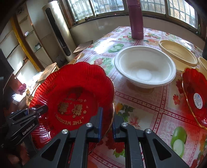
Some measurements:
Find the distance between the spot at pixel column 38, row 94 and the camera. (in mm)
about 155 millimeters
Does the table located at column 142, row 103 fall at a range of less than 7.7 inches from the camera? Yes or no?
yes
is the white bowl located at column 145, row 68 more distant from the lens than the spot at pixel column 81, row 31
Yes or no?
no
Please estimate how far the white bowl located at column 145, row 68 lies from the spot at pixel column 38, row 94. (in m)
about 0.282 meters
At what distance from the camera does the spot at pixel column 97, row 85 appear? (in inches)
about 6.1 inches
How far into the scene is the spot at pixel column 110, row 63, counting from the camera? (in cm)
about 21.6 centimeters
